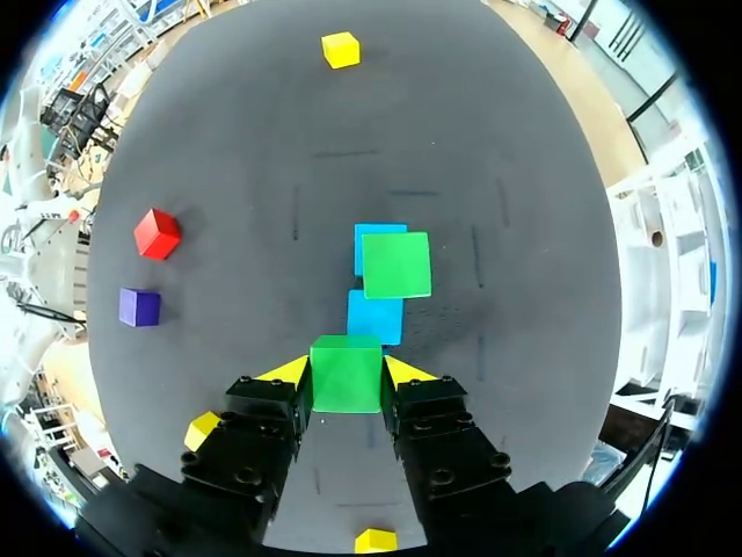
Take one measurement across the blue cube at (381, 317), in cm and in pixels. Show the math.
True span ≈ 3.0 cm
Edges: (348, 316), (402, 319)
Apparent span = √((402 - 348)² + (319 - 316)²) = 54 px
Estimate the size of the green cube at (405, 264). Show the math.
True span ≈ 2.9 cm
Edges: (363, 266), (429, 264)
Apparent span = √((429 - 363)² + (266 - 264)²) = 66 px
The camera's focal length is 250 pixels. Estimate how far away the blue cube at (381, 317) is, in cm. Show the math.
Depth = focal length × true span / apparent span = 250 × 3.0 / 54 = 13.9 cm
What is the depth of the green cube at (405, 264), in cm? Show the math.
Depth = focal length × true span / apparent span = 250 × 2.9 / 66 = 11.0 cm
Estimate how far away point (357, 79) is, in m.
0.185
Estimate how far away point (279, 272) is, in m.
0.167
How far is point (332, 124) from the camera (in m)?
0.179
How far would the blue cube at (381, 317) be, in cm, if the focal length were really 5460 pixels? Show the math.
Depth = focal length × true span / apparent span = 5460 × 3.0 / 54 = 303.3 cm
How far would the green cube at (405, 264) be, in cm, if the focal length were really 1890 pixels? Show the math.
Depth = focal length × true span / apparent span = 1890 × 2.9 / 66 = 83.0 cm
